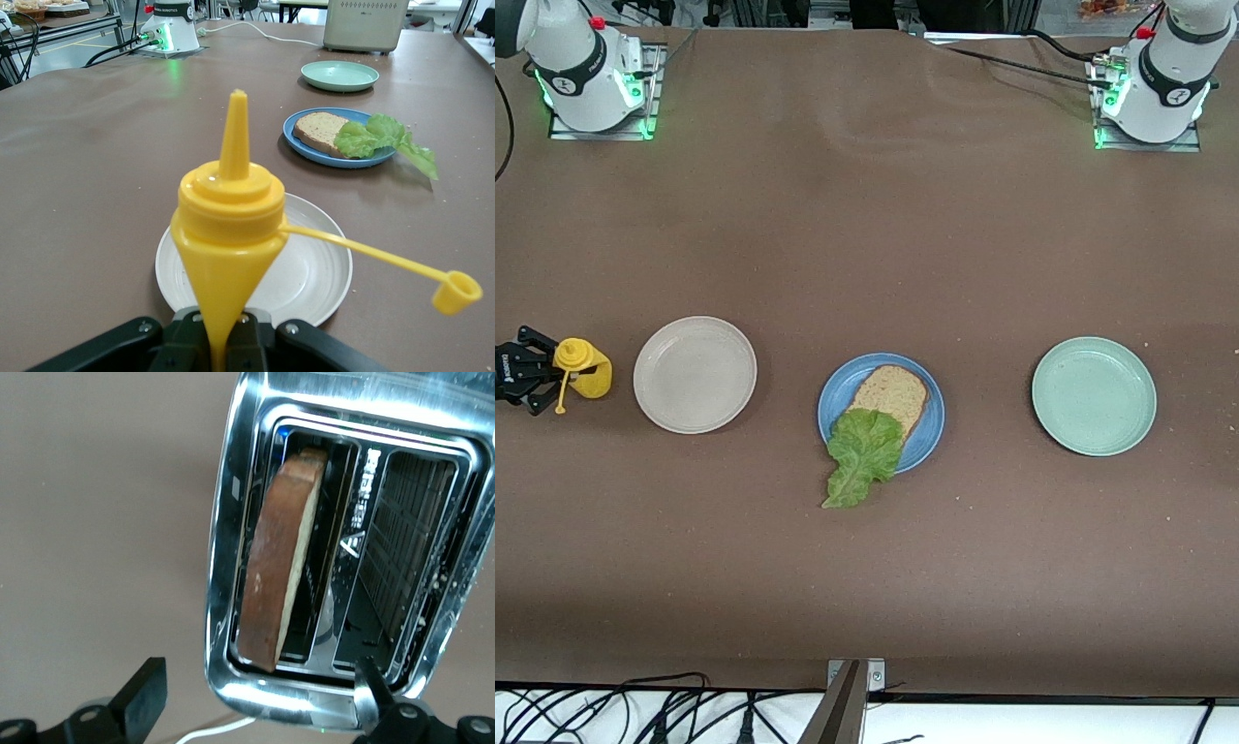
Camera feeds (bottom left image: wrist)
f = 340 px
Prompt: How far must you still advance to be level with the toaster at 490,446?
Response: 1.2 centimetres forward.

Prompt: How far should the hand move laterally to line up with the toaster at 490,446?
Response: Roughly 11.3 centimetres right.

